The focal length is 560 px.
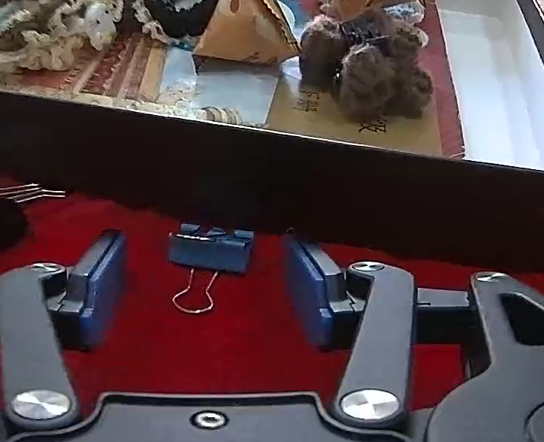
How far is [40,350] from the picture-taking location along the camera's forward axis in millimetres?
69

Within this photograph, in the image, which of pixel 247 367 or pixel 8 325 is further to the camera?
pixel 247 367

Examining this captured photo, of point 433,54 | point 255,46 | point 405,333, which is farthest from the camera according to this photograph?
point 433,54

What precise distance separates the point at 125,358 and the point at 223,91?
13.6cm

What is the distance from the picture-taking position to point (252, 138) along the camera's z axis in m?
0.166

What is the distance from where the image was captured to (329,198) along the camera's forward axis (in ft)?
0.576

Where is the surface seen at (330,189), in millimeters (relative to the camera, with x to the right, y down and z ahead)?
(18, -10, 173)

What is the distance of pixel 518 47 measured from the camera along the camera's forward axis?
26.6 centimetres

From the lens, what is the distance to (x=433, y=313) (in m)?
0.092

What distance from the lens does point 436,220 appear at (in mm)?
172

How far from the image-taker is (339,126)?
23.0 centimetres

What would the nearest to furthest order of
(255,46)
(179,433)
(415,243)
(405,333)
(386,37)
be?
(179,433) < (405,333) < (415,243) < (386,37) < (255,46)

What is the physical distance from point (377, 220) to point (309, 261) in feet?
0.220

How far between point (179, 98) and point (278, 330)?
0.123 meters

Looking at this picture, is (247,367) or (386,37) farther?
(386,37)

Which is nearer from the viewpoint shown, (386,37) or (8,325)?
(8,325)

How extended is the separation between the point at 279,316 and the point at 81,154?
3.51 inches

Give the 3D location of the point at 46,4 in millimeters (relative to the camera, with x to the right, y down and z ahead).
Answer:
(-105, -99, 231)

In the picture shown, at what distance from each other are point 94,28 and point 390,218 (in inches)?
6.86

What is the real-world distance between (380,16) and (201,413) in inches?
8.68

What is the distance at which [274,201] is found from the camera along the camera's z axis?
0.595ft

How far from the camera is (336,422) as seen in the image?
0.061 metres

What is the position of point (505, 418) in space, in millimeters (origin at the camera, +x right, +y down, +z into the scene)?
(27, 24, 58)
